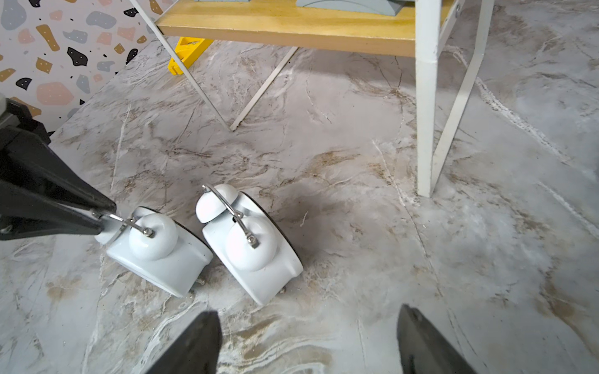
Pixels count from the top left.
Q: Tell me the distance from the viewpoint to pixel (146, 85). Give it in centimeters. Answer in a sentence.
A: Along the camera's viewing axis, pixel (146, 85) is 58 cm out.
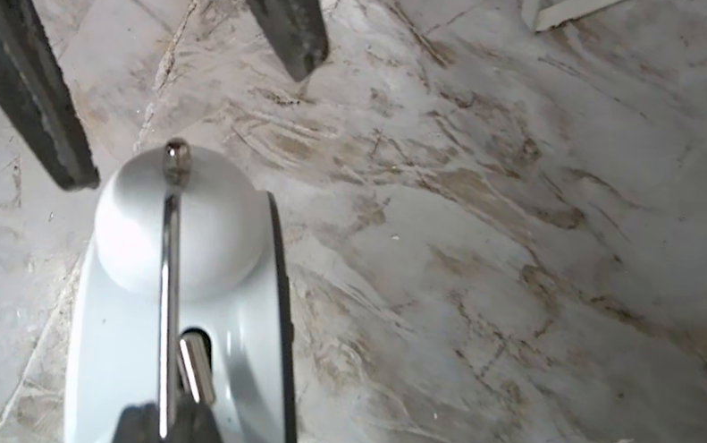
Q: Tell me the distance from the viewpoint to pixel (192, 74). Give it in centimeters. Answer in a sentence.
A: Along the camera's viewing axis, pixel (192, 74) is 37 cm out.
